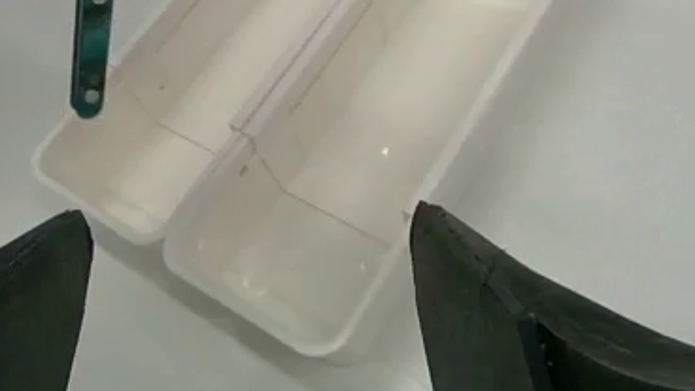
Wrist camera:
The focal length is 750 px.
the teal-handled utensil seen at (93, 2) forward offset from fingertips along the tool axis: 132 millimetres
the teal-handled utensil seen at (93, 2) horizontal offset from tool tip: left 62 millimetres
